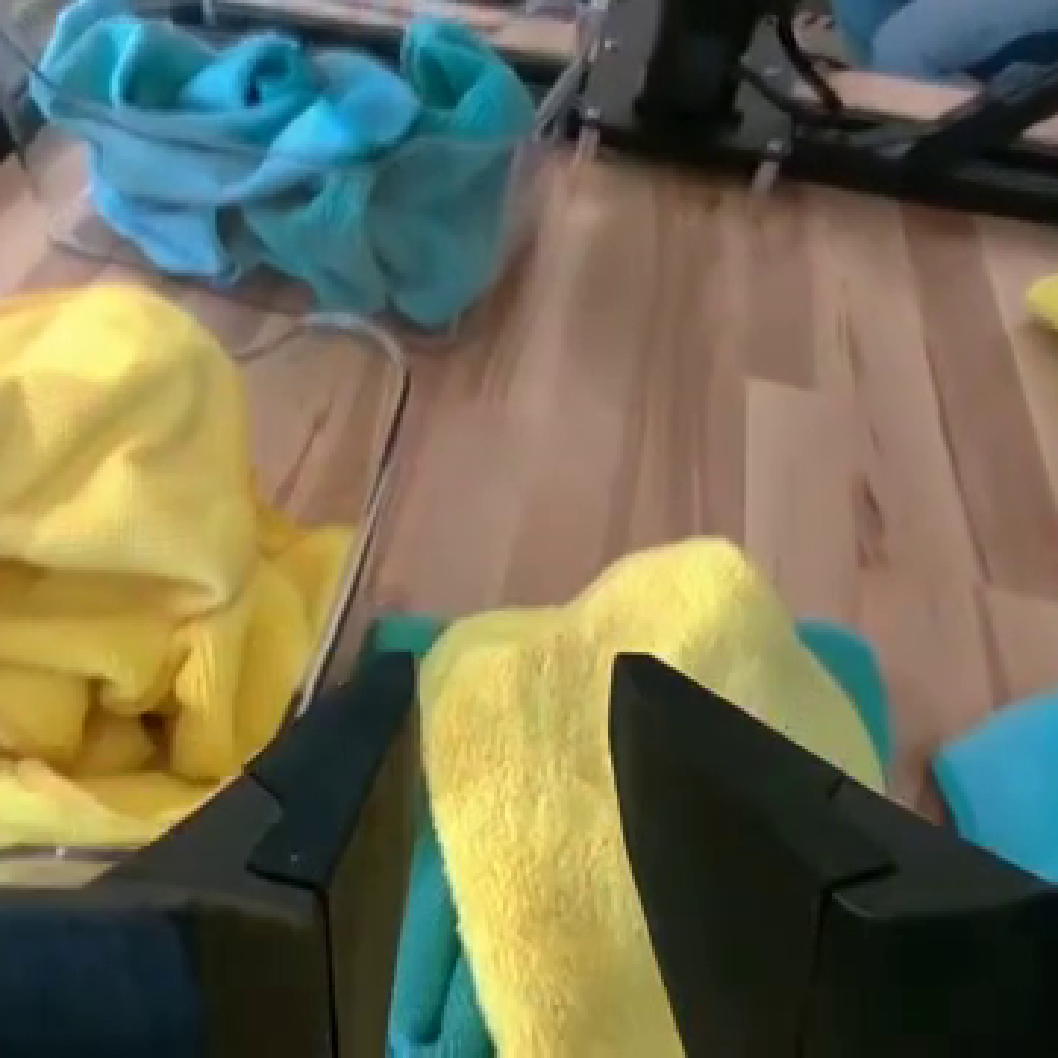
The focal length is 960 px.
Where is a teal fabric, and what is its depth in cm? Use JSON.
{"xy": [298, 160], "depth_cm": 39.4}
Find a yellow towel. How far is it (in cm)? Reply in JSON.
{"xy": [683, 606], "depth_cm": 25.4}
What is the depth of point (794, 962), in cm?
6.4
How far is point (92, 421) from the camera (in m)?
0.245
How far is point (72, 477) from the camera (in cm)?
23.9
